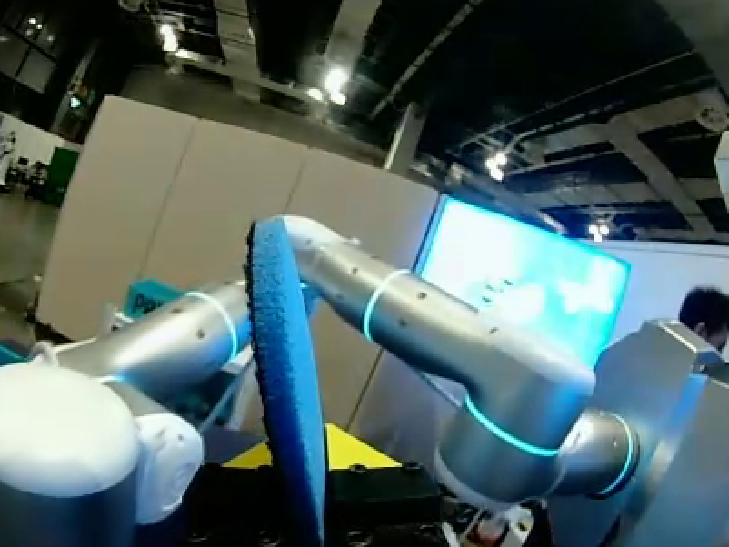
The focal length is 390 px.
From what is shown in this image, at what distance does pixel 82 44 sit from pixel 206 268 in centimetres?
671.5

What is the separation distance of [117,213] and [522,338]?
8.272ft

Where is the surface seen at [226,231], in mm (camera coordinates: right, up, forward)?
(-818, 253, 2178)

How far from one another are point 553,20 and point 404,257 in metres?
3.591

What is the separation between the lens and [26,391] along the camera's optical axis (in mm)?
116

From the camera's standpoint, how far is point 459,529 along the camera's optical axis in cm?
195.4

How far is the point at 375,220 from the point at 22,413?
6.963ft

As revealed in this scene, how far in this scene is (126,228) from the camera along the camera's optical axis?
6.955ft

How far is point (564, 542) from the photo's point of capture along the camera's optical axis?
17.13 inches

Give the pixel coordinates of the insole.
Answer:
(286,362)

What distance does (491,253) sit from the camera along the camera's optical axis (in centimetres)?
188.2

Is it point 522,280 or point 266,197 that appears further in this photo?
point 266,197

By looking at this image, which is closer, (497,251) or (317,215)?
(497,251)

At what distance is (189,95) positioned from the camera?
6432mm

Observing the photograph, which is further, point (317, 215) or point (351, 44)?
point (351, 44)

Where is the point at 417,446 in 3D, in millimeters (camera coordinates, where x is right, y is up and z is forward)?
(370, -1123, 2331)

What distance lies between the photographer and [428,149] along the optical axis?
7.242 meters

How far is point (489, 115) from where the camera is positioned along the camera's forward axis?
229.27 inches
